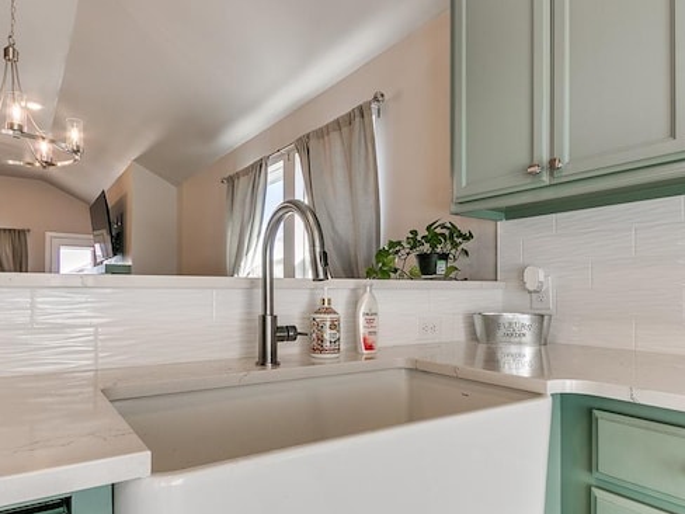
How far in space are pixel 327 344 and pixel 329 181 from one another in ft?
5.63

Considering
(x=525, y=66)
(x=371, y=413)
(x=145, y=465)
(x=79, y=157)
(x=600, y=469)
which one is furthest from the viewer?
(x=79, y=157)

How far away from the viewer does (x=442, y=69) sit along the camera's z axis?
2.12 metres

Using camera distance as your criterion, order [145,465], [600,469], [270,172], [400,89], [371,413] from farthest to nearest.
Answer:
1. [270,172]
2. [400,89]
3. [371,413]
4. [600,469]
5. [145,465]

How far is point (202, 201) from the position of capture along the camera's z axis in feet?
14.6

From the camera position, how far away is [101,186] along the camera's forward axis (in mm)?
3550

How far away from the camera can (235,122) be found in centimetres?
362

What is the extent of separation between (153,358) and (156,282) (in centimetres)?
17

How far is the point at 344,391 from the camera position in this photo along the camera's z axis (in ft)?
3.65

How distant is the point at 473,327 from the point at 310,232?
0.79 metres

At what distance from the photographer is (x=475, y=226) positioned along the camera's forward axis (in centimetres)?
187

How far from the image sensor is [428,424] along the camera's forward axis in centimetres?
64

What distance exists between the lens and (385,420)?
1.16 metres

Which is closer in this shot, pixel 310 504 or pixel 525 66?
pixel 310 504

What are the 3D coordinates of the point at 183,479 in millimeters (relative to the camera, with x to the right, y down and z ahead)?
(-157, 220, 450)

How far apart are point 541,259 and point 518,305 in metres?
0.19

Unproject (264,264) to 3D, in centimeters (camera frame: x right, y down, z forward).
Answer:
(-18, 2, 106)

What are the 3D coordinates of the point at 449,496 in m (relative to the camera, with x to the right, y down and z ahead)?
(0.16, 0.35, 0.66)

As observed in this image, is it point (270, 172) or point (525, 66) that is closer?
point (525, 66)

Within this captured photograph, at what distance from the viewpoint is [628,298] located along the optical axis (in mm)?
1352

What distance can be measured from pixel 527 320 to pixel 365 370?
594mm

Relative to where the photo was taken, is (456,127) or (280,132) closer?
(456,127)

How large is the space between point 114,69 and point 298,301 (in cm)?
263
